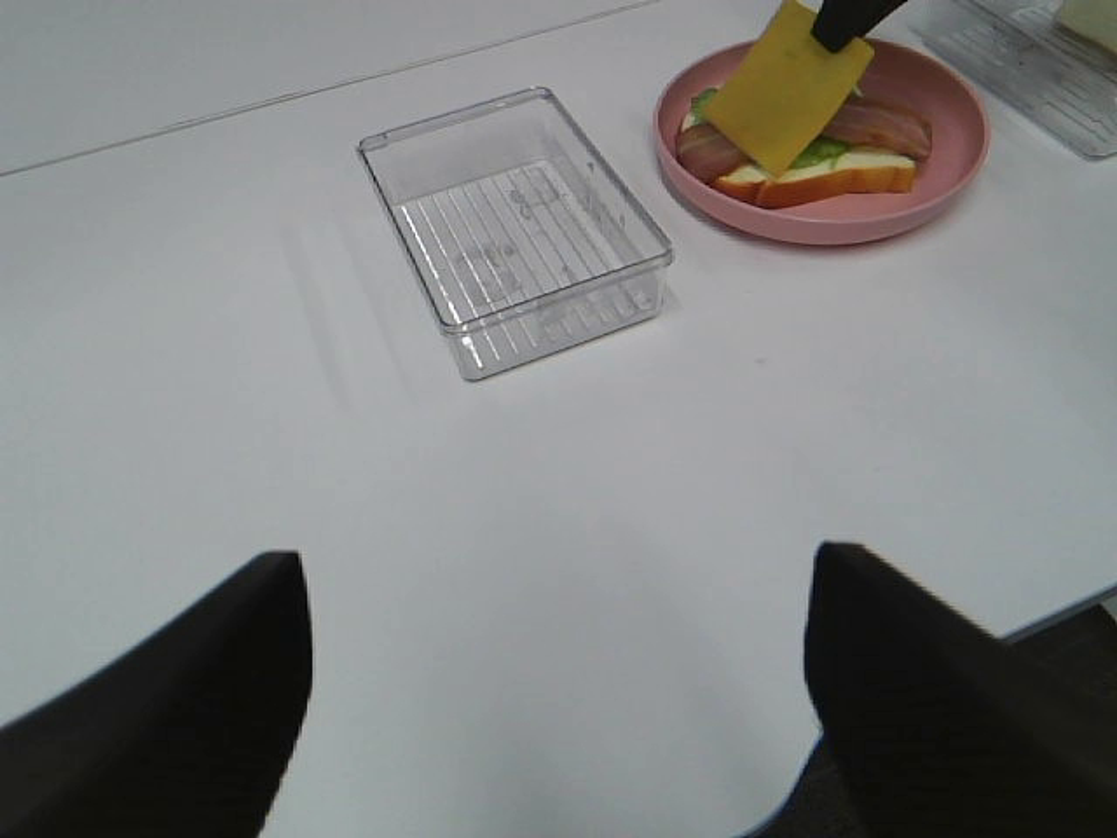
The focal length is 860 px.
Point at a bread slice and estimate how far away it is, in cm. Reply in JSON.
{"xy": [863, 170], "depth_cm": 53.7}
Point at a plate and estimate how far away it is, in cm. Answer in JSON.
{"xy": [904, 77], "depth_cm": 60.0}
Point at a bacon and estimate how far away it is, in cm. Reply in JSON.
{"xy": [866, 121], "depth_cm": 55.2}
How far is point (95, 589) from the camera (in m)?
0.407
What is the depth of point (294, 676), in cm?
11.3
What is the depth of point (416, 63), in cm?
70.1
